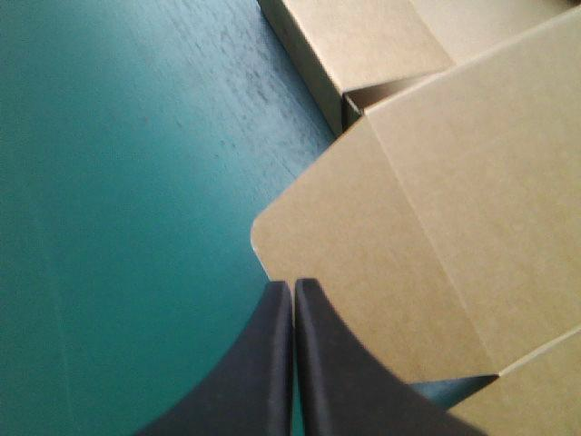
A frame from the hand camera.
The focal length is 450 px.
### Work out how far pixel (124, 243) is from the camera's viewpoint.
Roughly 366 millimetres

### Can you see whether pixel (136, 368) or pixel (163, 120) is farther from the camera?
Pixel (163, 120)

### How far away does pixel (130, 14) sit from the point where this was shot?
Roughly 436 millimetres

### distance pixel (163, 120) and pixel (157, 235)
Roughly 103 millimetres

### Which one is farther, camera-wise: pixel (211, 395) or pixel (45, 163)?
Pixel (45, 163)

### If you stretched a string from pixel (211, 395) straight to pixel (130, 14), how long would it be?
Roughly 444 millimetres

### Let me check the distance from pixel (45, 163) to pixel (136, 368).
Roughly 198 millimetres

